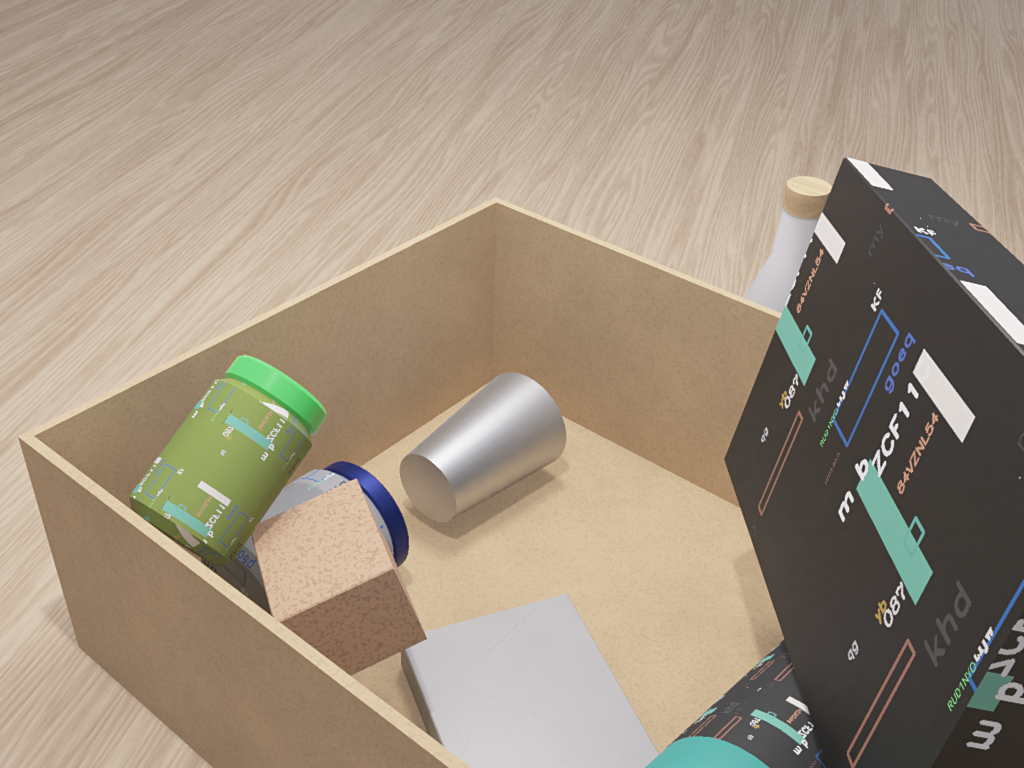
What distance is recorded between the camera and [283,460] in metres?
0.603

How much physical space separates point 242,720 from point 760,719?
0.262 meters

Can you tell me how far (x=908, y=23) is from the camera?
1.788 m

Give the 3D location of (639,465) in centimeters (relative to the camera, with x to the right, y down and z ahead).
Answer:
(9.9, 6.3, 87.3)

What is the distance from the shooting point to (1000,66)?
163.8 centimetres

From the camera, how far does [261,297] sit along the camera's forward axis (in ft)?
3.489

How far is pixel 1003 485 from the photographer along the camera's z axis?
1.311 ft

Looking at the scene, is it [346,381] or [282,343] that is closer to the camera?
[282,343]

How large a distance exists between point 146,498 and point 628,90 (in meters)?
1.100

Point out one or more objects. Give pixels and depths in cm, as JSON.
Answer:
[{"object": "jar", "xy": [229, 460], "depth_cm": 58.5}, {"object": "box", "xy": [336, 580], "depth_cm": 57.3}]

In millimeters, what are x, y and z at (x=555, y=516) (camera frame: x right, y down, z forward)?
(32, 97, 823)

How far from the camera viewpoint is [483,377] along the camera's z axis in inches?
37.29

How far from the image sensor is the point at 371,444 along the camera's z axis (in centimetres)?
86.2

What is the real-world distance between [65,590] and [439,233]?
1.146 ft

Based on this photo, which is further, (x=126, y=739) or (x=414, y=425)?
(x=414, y=425)

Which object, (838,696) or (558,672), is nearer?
(838,696)

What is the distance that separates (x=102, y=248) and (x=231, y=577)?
56.9 cm

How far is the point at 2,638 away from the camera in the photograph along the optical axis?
0.719 m
